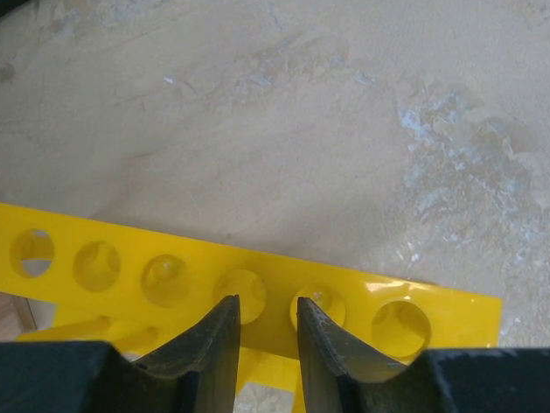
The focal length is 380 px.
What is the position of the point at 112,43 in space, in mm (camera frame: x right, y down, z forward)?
(-122, -123, 285)

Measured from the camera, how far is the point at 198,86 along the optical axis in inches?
10.66

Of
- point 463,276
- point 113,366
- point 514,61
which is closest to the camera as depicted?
point 113,366

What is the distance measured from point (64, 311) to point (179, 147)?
0.132 m

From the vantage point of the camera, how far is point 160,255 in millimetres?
159

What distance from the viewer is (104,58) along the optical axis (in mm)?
283

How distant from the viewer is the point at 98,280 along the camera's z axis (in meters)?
0.164

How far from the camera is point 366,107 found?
0.834ft

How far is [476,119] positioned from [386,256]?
107 millimetres

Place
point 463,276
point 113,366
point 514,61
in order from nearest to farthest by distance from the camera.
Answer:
point 113,366
point 463,276
point 514,61

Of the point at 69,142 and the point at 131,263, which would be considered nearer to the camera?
the point at 131,263

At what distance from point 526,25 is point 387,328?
23.1cm

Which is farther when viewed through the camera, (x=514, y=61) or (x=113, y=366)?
(x=514, y=61)

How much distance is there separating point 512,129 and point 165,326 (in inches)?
9.31

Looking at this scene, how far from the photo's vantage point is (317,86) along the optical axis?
0.261m

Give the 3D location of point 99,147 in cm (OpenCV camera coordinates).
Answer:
(-12.6, -4.2, 27.1)

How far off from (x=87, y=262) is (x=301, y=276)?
0.093 m

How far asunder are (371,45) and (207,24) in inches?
4.68

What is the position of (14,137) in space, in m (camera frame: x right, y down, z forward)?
(-0.194, -0.051, 0.280)

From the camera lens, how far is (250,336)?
151 millimetres

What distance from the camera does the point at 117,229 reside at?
0.162 meters

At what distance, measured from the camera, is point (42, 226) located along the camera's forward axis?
6.49 inches

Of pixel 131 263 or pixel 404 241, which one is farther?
pixel 404 241
